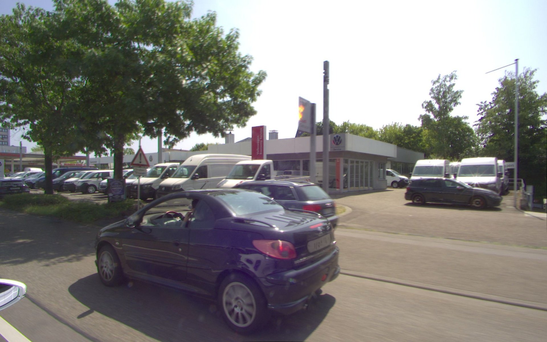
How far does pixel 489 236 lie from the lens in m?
7.90

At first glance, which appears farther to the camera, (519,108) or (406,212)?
(519,108)

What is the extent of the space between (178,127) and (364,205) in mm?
10257

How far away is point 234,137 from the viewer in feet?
119

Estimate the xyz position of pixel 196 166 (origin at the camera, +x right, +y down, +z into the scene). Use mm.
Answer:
(-4427, -518, 15917)

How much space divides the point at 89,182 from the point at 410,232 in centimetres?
2522

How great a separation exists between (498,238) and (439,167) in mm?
11889

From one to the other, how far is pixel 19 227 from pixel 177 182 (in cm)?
669

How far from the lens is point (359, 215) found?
39.1 feet

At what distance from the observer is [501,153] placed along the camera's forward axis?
40681mm

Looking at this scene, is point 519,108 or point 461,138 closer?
point 519,108

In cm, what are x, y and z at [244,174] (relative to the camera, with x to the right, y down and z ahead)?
(-154, -8, 1464)

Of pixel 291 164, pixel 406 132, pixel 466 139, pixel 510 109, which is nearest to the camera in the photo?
pixel 291 164

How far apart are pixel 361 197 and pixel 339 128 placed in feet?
184

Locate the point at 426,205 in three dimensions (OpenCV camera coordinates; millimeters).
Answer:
(8373, 1561, 15360)

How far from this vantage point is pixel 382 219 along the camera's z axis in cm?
1082

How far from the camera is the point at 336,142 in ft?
64.9

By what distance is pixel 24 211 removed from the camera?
1336cm

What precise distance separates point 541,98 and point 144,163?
164ft

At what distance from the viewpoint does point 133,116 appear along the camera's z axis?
8.45 metres

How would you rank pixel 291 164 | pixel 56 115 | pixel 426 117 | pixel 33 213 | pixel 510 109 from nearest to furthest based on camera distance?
pixel 33 213
pixel 56 115
pixel 291 164
pixel 510 109
pixel 426 117

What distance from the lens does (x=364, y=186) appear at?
23501 millimetres

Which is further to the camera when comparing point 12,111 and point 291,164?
point 291,164
